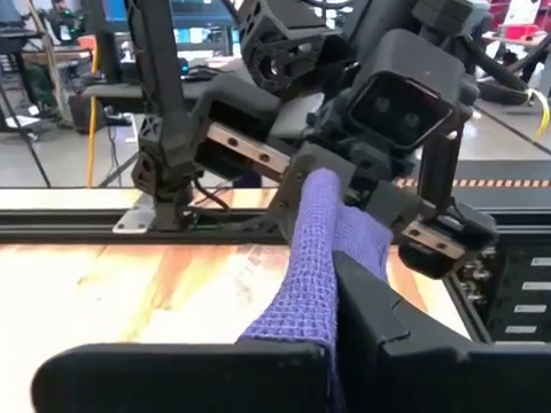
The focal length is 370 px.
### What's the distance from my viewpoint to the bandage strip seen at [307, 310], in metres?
Approx. 0.070 m.

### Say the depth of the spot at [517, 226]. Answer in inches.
Approx. 19.6 in.

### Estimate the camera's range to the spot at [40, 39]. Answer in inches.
Approx. 144.7 in.

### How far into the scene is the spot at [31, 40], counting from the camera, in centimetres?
Approx. 365.0 cm.

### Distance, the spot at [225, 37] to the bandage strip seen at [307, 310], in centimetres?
Approx. 117.4 cm.

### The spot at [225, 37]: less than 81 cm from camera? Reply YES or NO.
NO.

